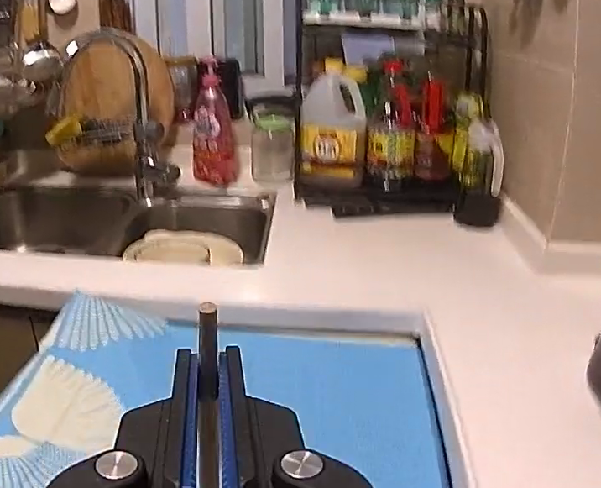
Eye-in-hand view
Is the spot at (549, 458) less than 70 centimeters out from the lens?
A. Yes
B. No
A
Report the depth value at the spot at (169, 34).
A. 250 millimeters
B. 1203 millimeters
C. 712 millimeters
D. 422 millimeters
B
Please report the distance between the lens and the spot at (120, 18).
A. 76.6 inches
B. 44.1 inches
B
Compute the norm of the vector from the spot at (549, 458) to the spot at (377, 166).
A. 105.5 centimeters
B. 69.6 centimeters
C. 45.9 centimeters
B
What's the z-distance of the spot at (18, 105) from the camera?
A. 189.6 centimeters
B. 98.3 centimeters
B
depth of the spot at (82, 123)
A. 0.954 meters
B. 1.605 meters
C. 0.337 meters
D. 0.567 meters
A
